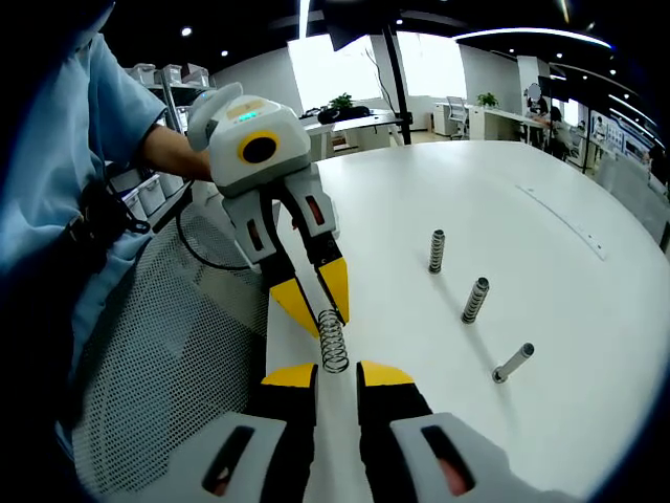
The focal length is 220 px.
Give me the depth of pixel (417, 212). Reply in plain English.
Looks like 368 mm.

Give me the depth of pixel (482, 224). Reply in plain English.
Looks like 309 mm.

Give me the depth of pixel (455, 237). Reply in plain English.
Looks like 300 mm.

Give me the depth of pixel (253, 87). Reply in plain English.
Looks like 3019 mm.

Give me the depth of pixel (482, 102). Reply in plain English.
Looks like 2583 mm.

